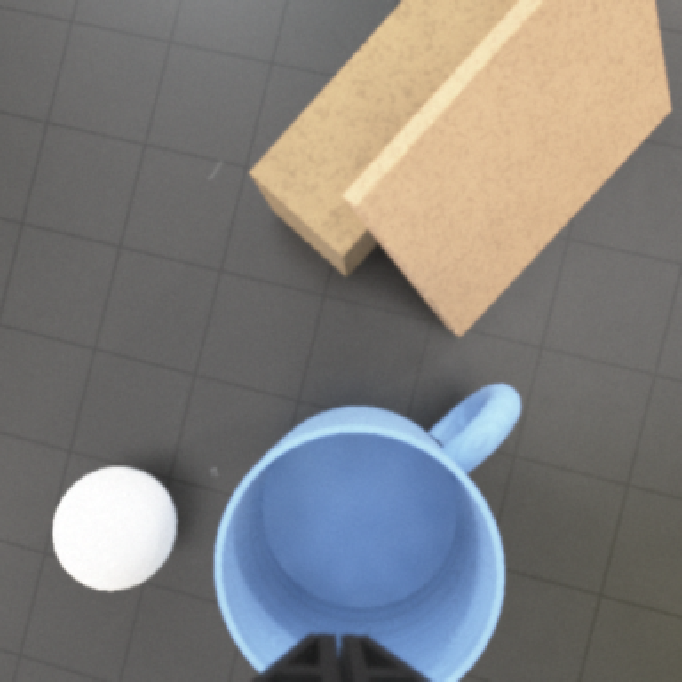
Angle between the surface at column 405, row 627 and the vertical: 1°
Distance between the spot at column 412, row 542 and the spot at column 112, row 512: 11.0 centimeters
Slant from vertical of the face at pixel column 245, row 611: 0°
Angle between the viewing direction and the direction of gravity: 2°
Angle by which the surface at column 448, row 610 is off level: 90°
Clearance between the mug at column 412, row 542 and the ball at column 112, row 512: 2.7 centimeters
